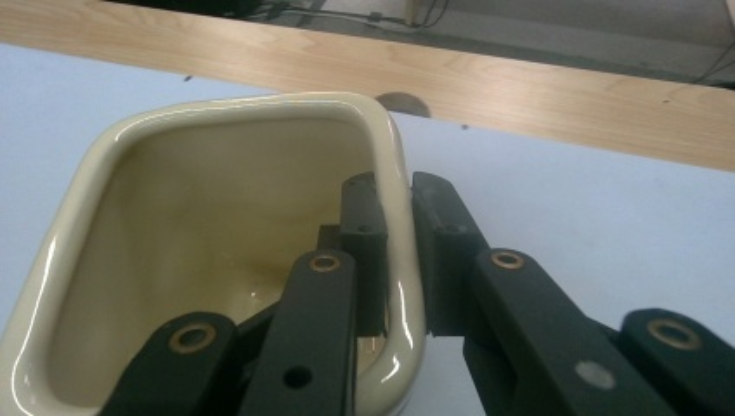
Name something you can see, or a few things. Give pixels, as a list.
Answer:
- cup [215,252]

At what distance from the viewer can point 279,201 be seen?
16.4cm

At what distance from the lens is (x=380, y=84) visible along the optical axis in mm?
296

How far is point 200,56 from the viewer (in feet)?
1.05

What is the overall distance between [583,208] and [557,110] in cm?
10.2

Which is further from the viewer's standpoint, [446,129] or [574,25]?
[574,25]

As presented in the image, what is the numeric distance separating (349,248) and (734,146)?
1.018 ft

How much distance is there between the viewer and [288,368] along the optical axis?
5.0 cm

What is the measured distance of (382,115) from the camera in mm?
116

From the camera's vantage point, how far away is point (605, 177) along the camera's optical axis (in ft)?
0.71

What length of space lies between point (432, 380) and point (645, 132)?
232 millimetres

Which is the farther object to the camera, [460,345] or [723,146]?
[723,146]

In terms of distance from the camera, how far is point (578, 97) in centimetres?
28.2

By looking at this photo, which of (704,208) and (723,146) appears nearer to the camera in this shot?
(704,208)

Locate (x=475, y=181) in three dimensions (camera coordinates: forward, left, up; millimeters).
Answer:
(219, -63, 15)

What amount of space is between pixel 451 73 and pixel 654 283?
20.0 cm

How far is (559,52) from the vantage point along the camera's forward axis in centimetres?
133.6

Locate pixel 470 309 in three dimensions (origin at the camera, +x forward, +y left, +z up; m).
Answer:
(0.079, -0.022, -0.021)
